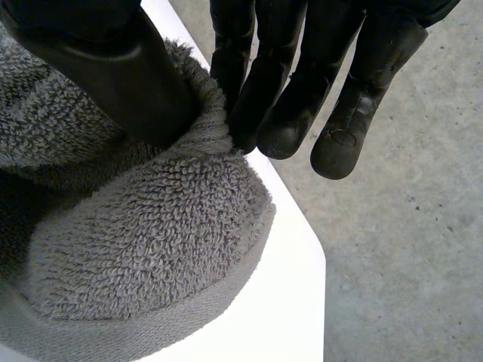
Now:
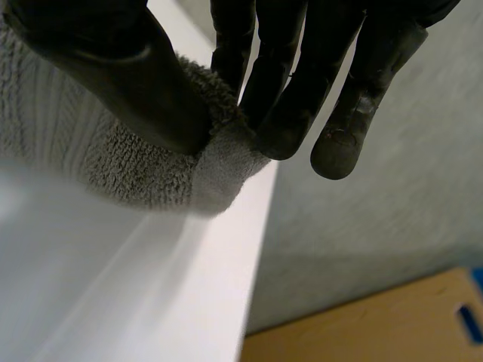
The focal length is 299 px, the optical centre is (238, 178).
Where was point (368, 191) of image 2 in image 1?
[402, 325]
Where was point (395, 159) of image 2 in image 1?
[435, 299]
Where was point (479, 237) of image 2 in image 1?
out of view
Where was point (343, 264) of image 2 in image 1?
out of view
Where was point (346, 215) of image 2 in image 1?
[375, 344]
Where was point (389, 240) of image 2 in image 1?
out of view
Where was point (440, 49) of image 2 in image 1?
out of view
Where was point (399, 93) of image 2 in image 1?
[446, 238]
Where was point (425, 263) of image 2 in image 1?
out of view
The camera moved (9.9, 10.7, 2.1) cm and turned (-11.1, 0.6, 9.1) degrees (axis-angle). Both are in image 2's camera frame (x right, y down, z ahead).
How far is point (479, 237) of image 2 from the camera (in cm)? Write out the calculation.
Match in image 1: out of view, so can't triangulate
Depth by eye ≈ 70.8 cm
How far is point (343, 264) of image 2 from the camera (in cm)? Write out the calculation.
Match in image 1: out of view, so can't triangulate
Depth by eye ≈ 84.1 cm
